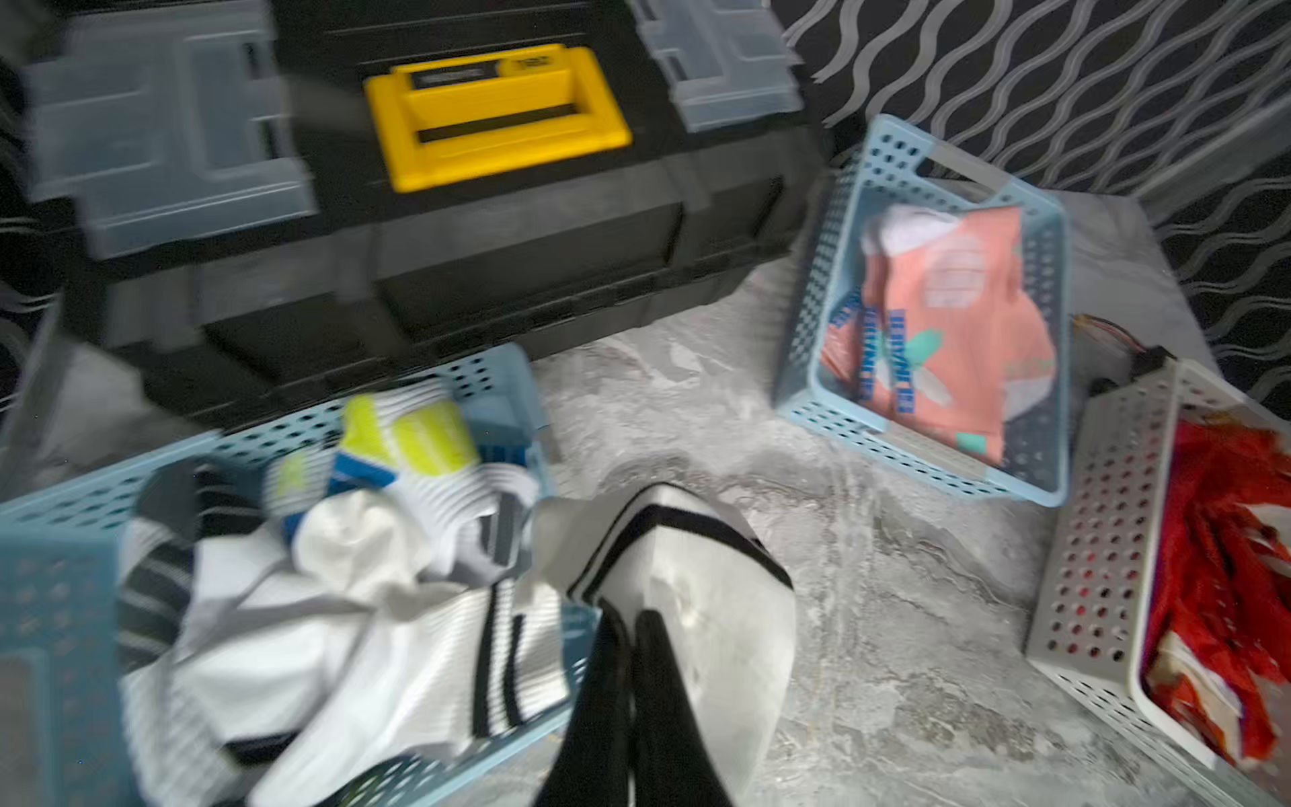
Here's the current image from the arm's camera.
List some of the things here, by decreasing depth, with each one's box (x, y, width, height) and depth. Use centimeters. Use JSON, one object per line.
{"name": "blue plastic basket", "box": [775, 115, 295, 391], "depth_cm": 45.5}
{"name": "pink sock", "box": [856, 216, 35, 201], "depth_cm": 38.9}
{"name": "pink sock", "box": [879, 205, 143, 259], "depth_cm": 36.7}
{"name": "pink sock", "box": [1002, 293, 54, 128], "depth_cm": 35.2}
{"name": "white plastic basket", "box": [1026, 361, 265, 446], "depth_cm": 33.9}
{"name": "black toolbox", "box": [39, 0, 789, 428], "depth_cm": 20.2}

